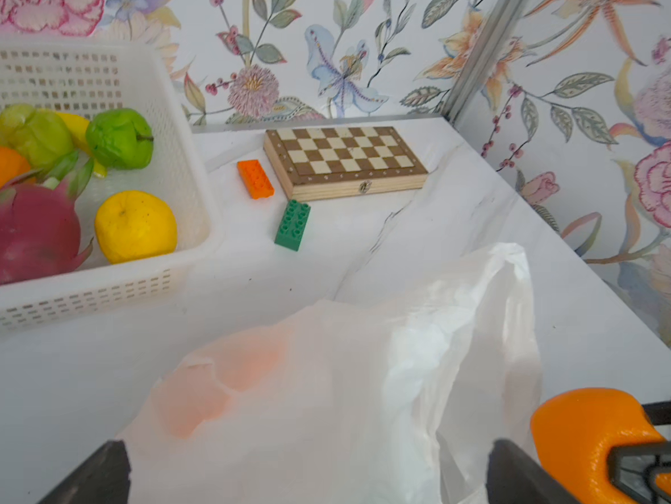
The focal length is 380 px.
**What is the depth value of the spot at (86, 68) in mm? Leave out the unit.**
461

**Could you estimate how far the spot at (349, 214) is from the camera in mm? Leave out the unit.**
556

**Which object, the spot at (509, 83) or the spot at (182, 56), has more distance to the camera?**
spot at (509, 83)

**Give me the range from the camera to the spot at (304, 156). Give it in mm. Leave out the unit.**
557

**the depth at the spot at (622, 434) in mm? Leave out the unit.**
180

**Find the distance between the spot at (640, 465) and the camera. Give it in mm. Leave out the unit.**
175

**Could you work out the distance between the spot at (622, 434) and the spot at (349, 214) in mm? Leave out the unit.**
411

